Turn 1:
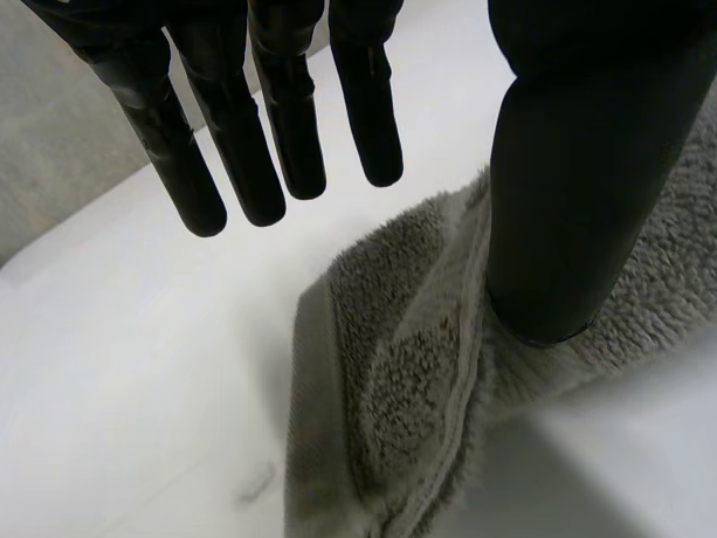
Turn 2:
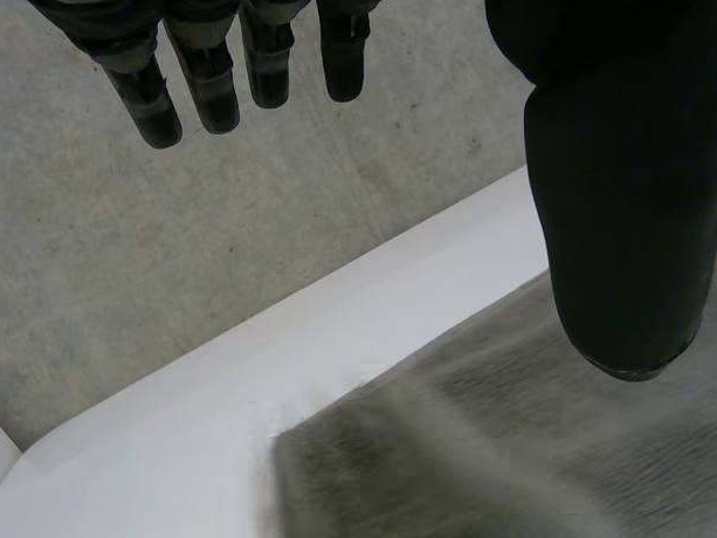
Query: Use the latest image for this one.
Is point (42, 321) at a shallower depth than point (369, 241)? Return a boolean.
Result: True
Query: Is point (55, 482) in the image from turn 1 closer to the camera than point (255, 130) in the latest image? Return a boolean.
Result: True
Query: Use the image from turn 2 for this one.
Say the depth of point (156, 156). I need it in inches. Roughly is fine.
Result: ~24 inches.
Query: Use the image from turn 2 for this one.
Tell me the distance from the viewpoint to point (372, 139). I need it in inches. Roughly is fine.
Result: ~27 inches.
